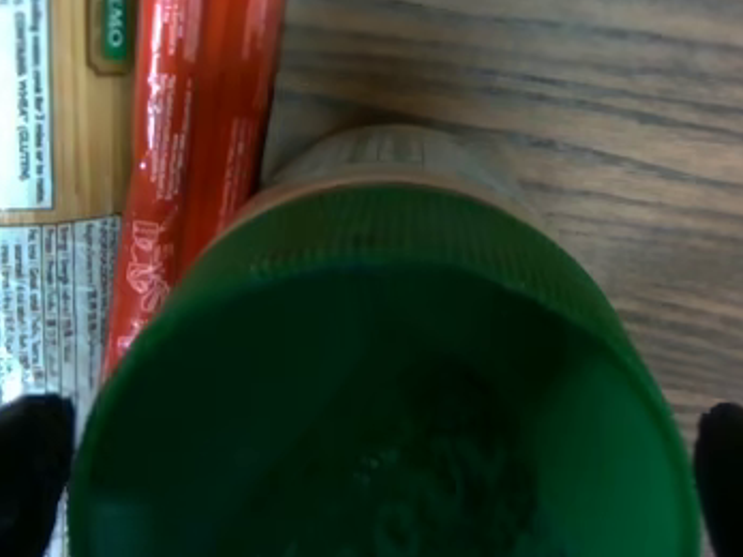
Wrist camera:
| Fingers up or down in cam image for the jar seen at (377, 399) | up |
